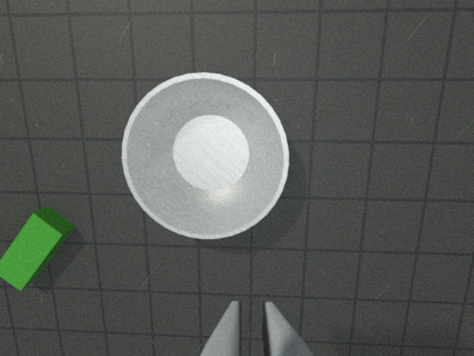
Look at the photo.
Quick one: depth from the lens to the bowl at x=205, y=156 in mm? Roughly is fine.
Around 225mm.
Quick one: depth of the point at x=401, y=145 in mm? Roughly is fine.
Around 219mm.
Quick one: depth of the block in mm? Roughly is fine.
Around 235mm.
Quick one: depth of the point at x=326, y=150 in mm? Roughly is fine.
Around 222mm.
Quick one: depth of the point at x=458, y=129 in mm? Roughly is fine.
Around 214mm.
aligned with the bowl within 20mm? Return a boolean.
False
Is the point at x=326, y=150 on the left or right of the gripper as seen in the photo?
Easy: right.
